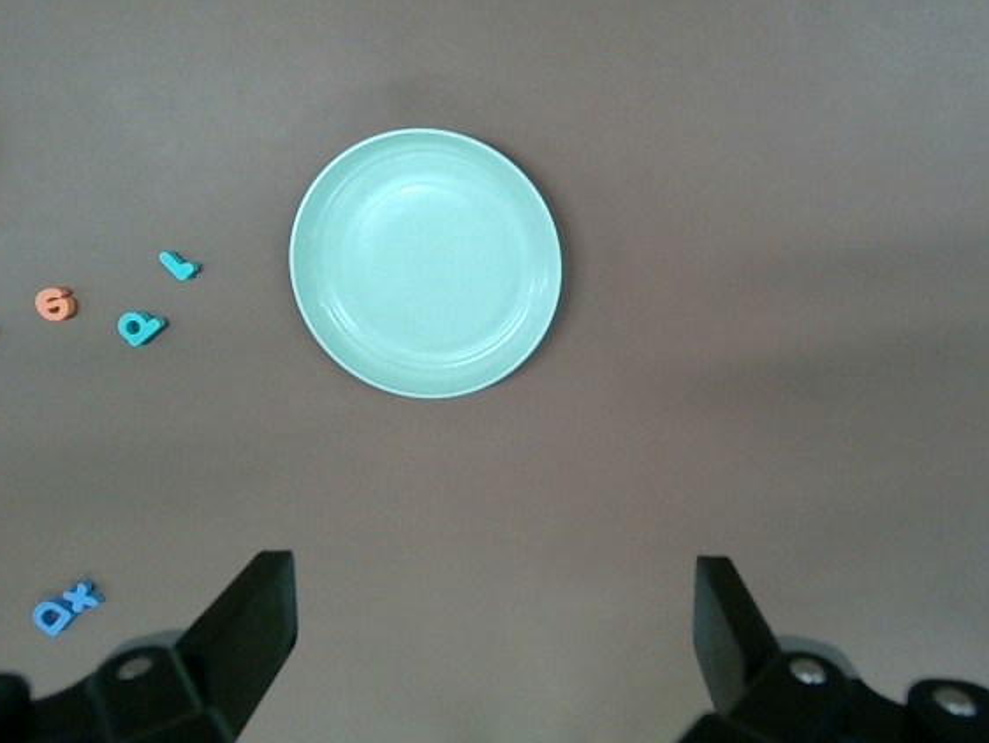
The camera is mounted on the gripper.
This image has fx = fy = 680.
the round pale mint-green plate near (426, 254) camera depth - 52 centimeters
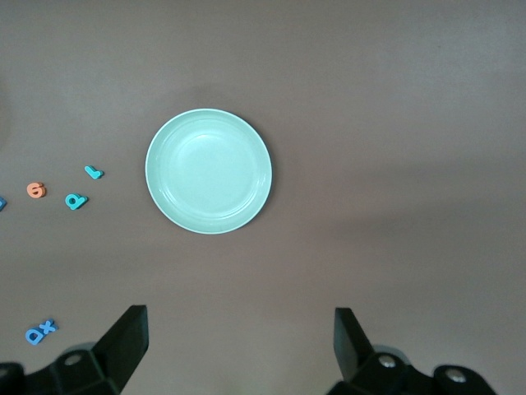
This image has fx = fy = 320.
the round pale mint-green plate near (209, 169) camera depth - 52 centimeters
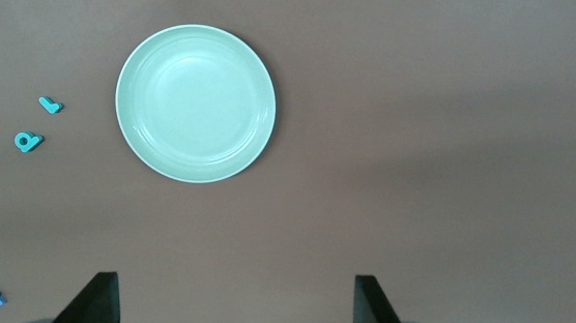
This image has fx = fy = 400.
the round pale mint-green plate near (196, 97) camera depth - 52 centimeters
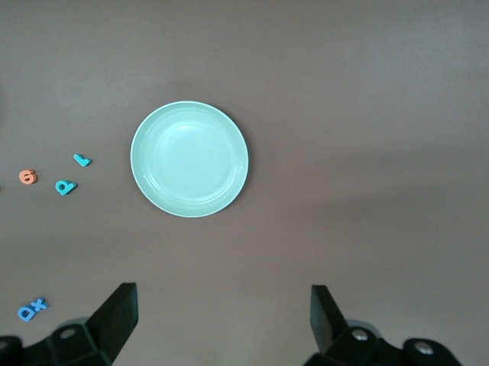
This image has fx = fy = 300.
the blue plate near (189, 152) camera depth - 52 centimeters
